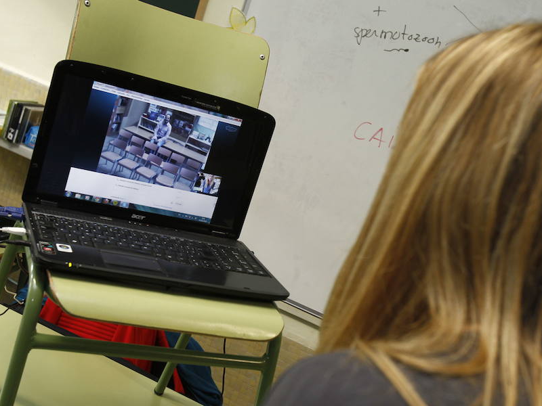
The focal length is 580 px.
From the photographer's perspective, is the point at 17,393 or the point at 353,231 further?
the point at 353,231

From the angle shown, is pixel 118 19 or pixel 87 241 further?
pixel 118 19

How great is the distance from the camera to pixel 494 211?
441mm

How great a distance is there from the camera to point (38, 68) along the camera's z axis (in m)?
2.30

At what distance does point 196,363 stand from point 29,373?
0.38m

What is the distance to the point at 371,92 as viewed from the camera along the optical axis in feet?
5.74

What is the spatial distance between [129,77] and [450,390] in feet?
2.59

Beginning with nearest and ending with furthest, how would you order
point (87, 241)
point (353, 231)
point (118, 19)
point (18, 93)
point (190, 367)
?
point (87, 241)
point (118, 19)
point (190, 367)
point (353, 231)
point (18, 93)

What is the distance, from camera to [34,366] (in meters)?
1.13

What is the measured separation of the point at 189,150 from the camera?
1.04 meters

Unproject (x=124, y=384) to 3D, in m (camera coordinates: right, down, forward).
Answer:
(-0.29, 0.36, 1.18)

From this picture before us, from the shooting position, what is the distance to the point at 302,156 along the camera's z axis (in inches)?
73.1

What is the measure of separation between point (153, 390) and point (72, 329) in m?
0.39

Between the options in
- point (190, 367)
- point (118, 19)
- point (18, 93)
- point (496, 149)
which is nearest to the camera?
point (496, 149)

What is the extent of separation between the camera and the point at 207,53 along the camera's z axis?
1.18 metres

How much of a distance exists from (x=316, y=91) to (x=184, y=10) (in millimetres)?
584

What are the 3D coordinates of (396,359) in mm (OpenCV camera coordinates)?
(89, 111, 412)

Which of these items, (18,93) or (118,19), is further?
(18,93)

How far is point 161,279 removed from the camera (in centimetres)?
84

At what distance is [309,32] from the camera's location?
1.82 m

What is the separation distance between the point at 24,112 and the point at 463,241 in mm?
1965

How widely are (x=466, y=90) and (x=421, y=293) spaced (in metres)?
0.17

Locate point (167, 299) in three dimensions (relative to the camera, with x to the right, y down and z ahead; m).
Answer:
(-0.15, 0.14, 0.83)
